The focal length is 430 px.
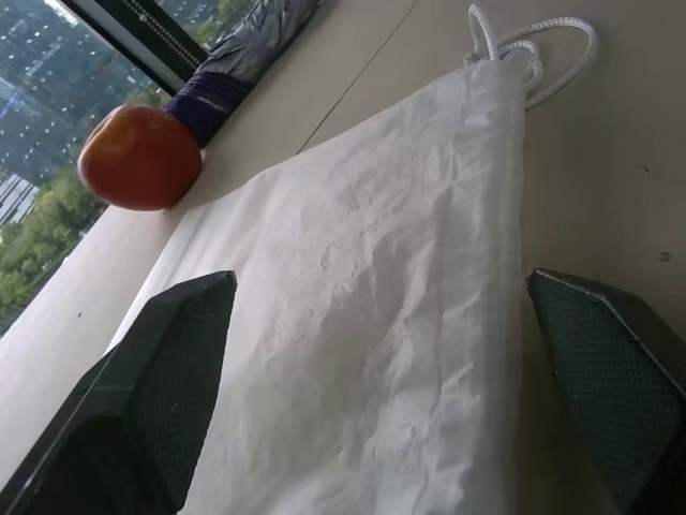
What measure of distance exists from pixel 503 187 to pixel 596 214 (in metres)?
0.02

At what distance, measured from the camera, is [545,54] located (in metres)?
0.15

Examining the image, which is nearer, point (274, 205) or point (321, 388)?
point (321, 388)

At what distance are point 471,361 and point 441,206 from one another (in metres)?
0.05

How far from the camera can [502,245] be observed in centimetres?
9.9

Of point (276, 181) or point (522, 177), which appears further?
point (276, 181)

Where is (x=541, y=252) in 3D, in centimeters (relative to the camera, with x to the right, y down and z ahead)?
(5.0, -0.2, 10.5)

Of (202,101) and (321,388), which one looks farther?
(202,101)

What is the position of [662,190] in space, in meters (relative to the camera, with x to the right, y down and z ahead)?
(0.073, -0.016, 0.095)

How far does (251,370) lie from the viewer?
0.444 ft

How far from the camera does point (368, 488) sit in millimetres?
86

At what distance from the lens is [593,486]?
0.243 ft

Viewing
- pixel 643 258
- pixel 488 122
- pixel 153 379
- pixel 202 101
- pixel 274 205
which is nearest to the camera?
pixel 153 379

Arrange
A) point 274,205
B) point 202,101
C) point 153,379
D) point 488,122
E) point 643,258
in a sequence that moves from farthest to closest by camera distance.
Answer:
point 202,101, point 274,205, point 488,122, point 643,258, point 153,379

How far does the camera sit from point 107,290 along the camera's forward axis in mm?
341

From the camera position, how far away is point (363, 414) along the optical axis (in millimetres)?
99

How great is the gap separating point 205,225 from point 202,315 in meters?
0.20

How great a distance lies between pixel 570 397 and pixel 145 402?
0.239ft

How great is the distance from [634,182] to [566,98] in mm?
44

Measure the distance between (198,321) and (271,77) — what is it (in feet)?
1.18

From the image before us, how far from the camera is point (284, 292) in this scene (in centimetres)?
15.2

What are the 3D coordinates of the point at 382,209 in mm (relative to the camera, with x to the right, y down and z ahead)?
(13, -17, 142)

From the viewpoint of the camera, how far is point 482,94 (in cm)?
13.9
